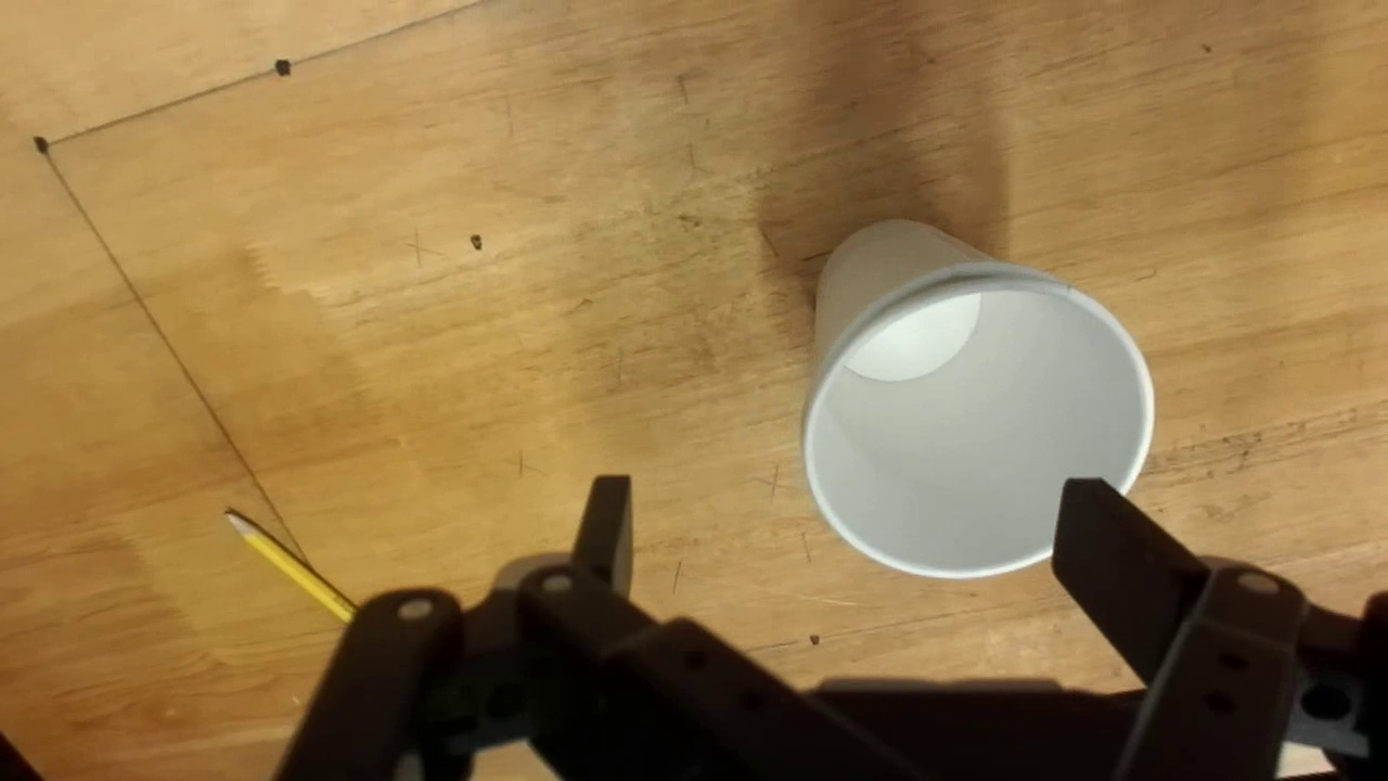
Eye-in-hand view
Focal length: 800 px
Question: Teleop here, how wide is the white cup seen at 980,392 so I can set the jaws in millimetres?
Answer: 90 millimeters or so.

